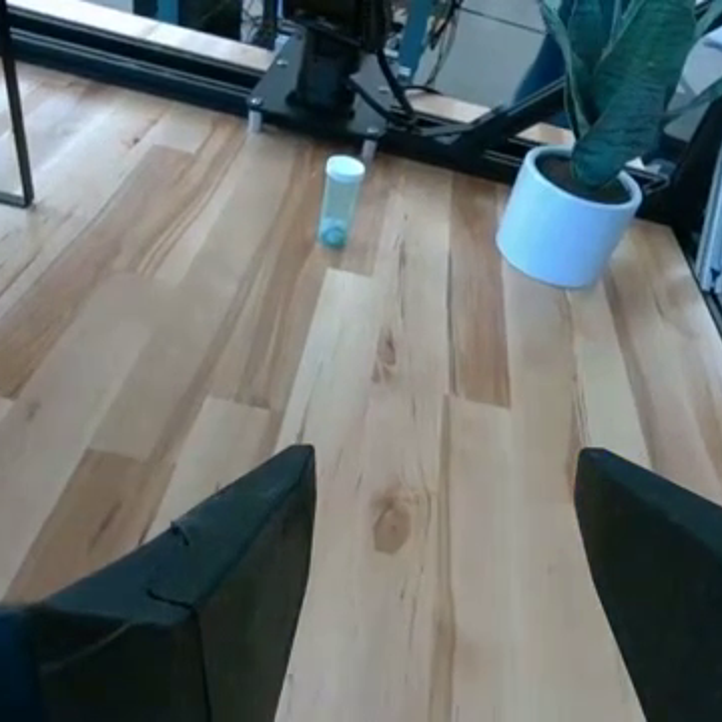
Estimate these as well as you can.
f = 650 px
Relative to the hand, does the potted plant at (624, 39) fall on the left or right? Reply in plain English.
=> Right!
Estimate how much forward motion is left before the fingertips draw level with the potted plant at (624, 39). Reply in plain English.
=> 0.362 m.
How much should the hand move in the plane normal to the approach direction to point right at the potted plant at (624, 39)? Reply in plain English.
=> The gripper should go 0.132 m right and 0.111 m up.
